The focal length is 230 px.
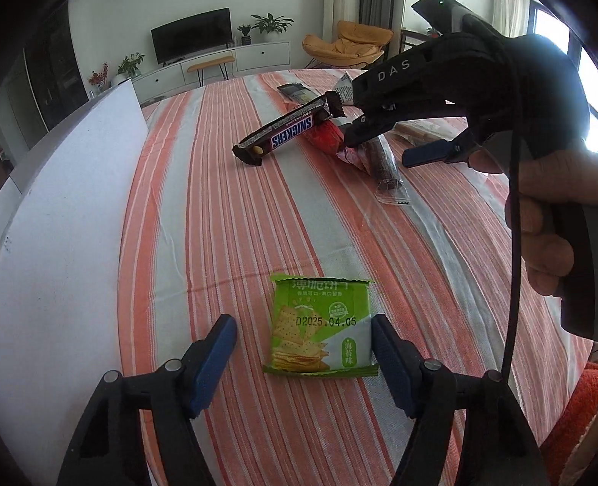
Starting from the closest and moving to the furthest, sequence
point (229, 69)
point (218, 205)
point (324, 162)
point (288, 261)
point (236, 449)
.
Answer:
point (236, 449)
point (288, 261)
point (218, 205)
point (324, 162)
point (229, 69)

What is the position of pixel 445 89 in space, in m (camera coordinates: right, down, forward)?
(0.079, -0.086, 0.088)

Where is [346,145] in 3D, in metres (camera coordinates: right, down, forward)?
(0.039, -0.081, 0.180)

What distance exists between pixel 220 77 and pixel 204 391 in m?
2.844

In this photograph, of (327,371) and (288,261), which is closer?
(327,371)

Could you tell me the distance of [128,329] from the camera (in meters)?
0.117

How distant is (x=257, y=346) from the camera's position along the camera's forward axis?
0.379ft

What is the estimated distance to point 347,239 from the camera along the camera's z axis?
15.5 centimetres

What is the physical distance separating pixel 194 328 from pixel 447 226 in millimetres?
198

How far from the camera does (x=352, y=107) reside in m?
0.291

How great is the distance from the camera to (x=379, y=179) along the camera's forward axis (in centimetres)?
18.2

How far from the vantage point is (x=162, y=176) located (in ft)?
0.681

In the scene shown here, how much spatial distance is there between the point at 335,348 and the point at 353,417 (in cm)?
4.0

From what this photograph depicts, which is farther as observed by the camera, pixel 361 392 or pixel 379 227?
pixel 379 227

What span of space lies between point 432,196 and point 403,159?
0.163ft

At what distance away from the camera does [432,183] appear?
0.194 m

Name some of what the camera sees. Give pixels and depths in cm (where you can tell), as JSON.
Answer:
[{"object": "green cracker packet", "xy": [320, 326], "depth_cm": 11.2}, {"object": "white box", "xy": [59, 224]}]

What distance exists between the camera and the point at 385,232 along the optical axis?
0.159 meters
